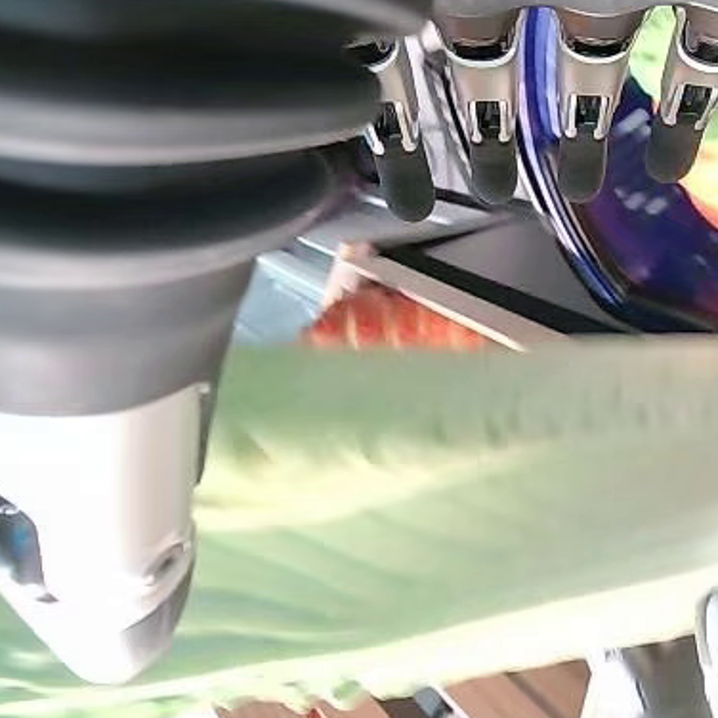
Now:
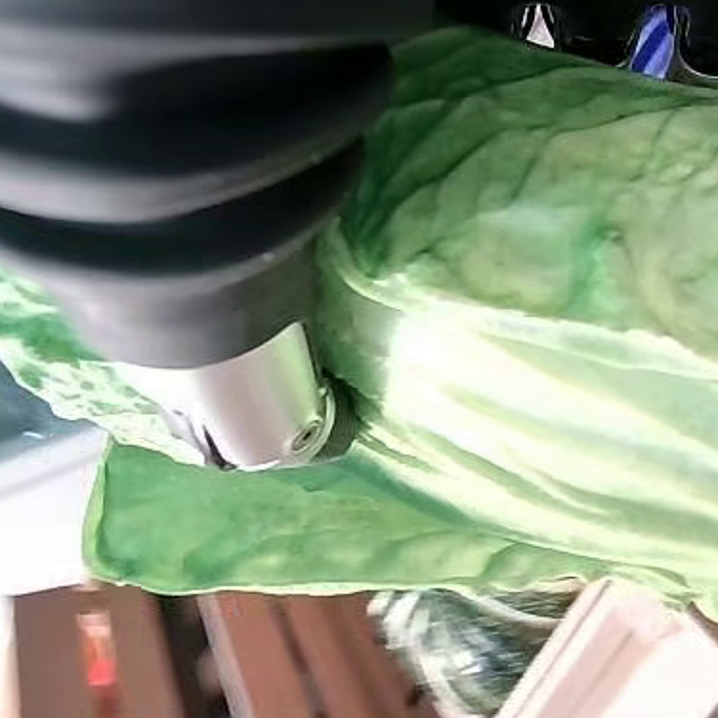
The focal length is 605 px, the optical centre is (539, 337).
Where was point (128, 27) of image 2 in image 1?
on the gripper
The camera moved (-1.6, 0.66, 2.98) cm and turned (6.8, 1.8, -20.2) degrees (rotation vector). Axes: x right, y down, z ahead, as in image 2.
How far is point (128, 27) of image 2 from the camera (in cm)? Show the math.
Same point in image 1: it moves with the camera, so can't triangulate
Depth ≈ 4.2 cm
